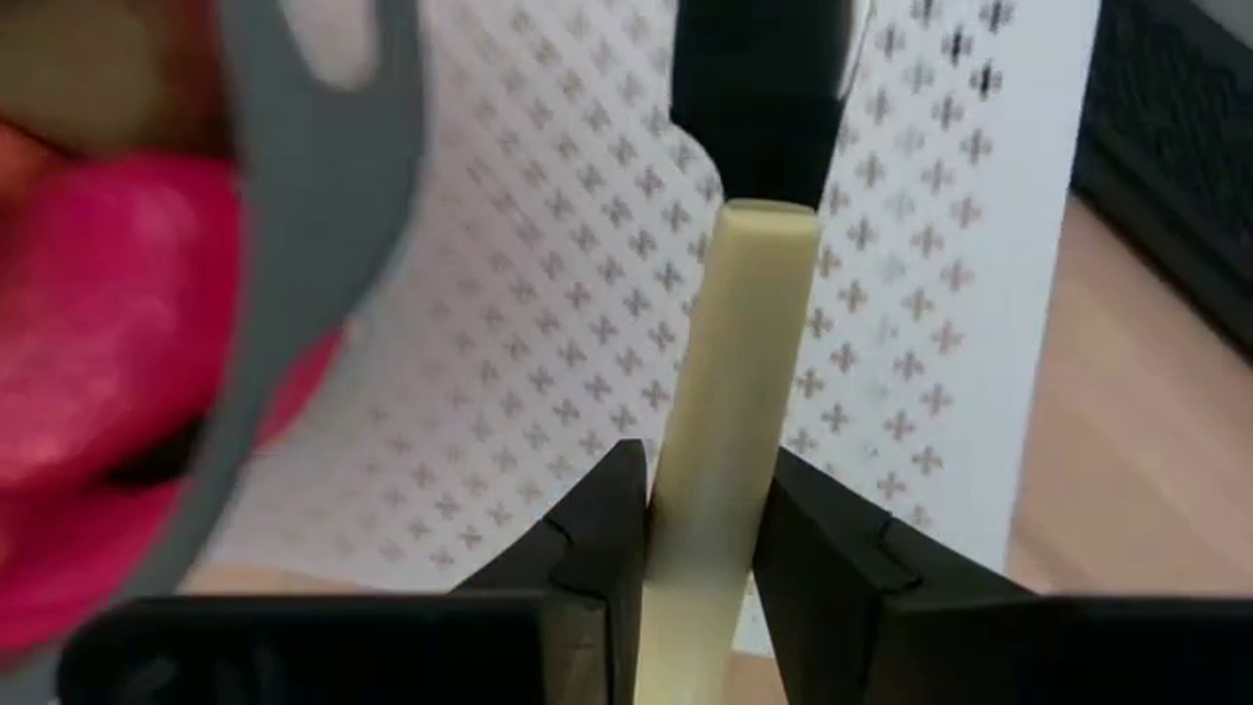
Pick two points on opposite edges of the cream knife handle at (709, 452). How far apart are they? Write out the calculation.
Physical span ≈ 1.5 cm
Endpoints: (665, 443), (772, 466)
Span in pixels = sqrt((772 - 665)^2 + (466 - 443)^2) = 109 px
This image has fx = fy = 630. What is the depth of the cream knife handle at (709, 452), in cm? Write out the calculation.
Depth = focal length * physical span / span in pixels = 630 * 1.5 / 109 = 8.7 cm
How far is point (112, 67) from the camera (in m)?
0.135
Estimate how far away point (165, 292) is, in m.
0.129
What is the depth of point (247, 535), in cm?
19.4
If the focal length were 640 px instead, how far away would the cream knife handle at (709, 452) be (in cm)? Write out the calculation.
Depth = focal length * physical span / span in pixels = 640 * 1.5 / 109 = 8.8 cm
